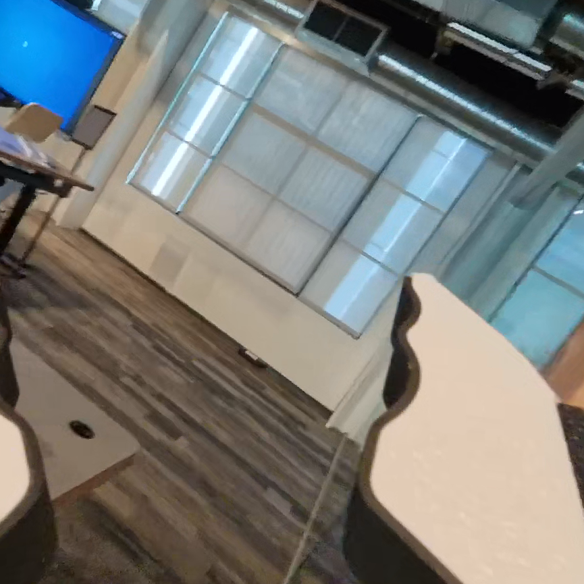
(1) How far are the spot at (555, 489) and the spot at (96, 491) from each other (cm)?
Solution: around 210.5 centimeters
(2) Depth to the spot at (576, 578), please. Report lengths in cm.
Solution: around 6.7 centimeters
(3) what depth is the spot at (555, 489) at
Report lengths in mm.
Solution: around 77 millimeters
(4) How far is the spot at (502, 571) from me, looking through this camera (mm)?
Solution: around 66 millimeters
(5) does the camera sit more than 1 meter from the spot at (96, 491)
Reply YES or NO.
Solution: YES
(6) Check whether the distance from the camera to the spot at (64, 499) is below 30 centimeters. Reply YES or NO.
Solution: NO
